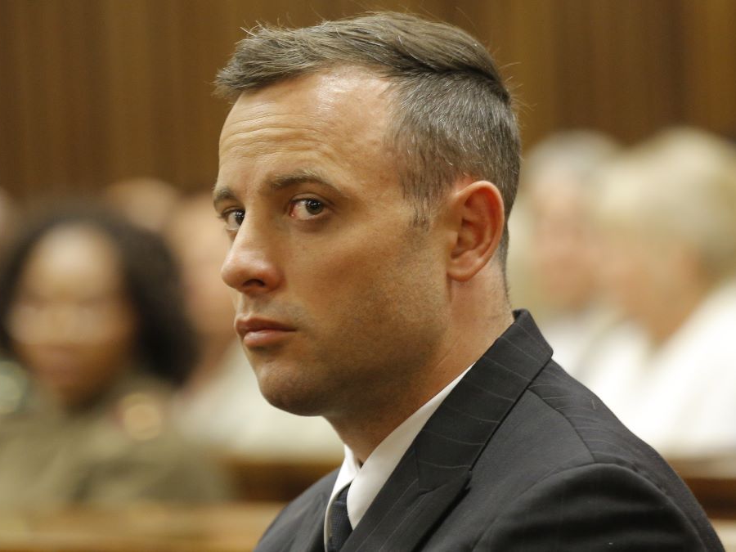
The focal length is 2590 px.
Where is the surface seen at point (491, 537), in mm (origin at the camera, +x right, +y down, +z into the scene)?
(117, 248, 2463)

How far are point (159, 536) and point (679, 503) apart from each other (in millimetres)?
2660

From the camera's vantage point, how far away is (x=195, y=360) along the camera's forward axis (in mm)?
7385

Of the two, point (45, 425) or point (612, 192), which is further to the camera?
point (612, 192)

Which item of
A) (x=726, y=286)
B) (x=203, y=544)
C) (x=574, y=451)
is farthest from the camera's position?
(x=726, y=286)

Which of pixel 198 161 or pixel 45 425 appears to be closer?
pixel 45 425

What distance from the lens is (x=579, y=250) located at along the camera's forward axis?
9.68 meters

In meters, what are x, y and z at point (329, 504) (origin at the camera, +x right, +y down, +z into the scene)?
(-0.05, 0.27, 3.07)

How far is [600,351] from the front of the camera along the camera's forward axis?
29.6ft

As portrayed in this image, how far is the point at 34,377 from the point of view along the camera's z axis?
24.0ft

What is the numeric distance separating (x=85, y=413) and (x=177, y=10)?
26.5 ft

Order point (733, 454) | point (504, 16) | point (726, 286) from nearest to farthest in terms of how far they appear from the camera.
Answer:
point (733, 454) < point (726, 286) < point (504, 16)

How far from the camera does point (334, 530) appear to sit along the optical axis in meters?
3.00

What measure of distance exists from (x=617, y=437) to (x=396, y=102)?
547mm

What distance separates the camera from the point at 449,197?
9.78 ft

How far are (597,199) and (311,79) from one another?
6.47 metres

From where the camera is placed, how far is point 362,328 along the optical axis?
2922mm

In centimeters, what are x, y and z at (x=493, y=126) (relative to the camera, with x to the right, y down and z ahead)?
(15, -18, 311)

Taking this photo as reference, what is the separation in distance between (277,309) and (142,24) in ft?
39.8

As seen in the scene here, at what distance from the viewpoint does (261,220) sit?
9.70ft

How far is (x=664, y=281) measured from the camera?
26.9 feet

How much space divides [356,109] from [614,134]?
9.65 metres

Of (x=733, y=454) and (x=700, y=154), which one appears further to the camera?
(x=700, y=154)
